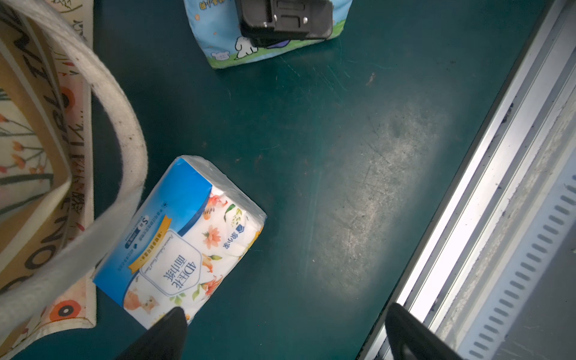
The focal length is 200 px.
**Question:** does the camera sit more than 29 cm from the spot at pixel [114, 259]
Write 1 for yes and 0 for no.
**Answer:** 0

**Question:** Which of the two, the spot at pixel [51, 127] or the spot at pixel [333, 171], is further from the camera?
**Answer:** The spot at pixel [333, 171].

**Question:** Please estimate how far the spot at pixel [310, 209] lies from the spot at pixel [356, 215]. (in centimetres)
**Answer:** 5.1 cm.

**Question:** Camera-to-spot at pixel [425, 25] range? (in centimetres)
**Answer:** 20.5 cm.

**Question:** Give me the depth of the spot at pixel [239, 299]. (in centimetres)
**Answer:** 23.5 cm.

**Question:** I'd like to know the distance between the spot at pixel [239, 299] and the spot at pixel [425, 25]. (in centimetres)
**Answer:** 34.1 cm.

